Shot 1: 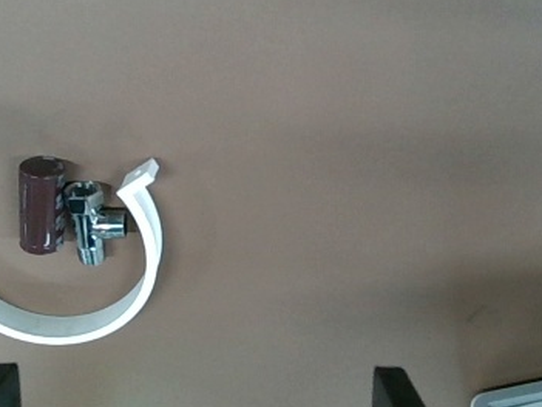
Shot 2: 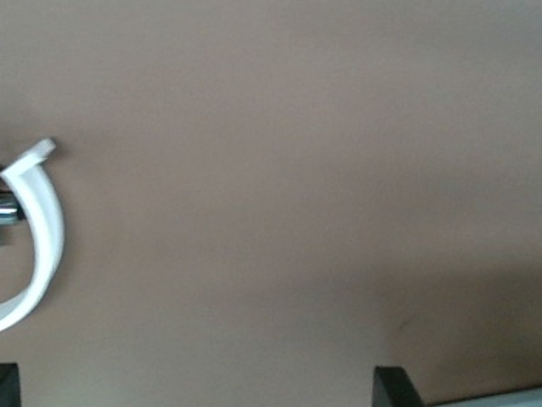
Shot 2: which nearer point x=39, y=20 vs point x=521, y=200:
point x=39, y=20
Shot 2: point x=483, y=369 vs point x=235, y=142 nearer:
point x=235, y=142
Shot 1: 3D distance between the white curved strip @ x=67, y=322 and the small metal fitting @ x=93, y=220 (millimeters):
101
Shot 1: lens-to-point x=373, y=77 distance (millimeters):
378
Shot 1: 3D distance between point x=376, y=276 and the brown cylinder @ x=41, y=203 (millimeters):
243
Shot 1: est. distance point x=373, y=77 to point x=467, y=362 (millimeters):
254
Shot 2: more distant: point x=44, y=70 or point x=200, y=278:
point x=200, y=278
